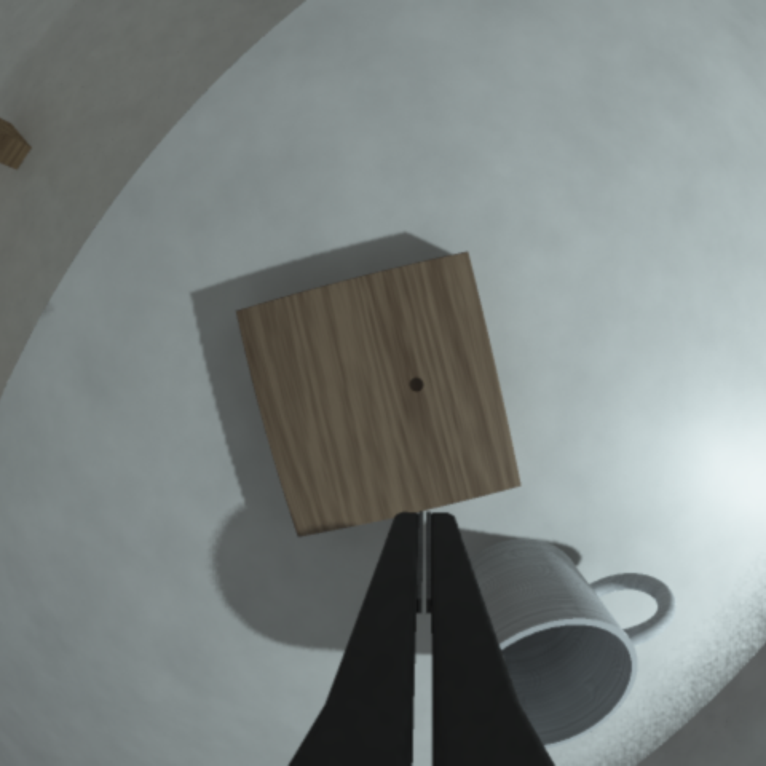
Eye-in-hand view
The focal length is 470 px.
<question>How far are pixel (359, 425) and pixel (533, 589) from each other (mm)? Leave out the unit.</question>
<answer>112</answer>
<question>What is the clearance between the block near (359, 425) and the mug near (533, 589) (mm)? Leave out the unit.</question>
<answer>38</answer>
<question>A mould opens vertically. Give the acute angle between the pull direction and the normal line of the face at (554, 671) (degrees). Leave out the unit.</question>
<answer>90</answer>
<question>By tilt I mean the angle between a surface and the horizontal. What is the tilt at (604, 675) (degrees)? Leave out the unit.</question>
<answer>90</answer>
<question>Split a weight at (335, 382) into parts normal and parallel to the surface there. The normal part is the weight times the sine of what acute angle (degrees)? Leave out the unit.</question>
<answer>90</answer>
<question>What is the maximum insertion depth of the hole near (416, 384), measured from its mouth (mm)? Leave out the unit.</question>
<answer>5</answer>
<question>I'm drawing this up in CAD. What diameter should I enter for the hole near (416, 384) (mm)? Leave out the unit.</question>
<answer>7</answer>
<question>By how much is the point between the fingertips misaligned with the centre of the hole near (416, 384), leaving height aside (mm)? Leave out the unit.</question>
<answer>26</answer>
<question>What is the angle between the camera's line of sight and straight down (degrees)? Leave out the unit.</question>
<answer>6</answer>
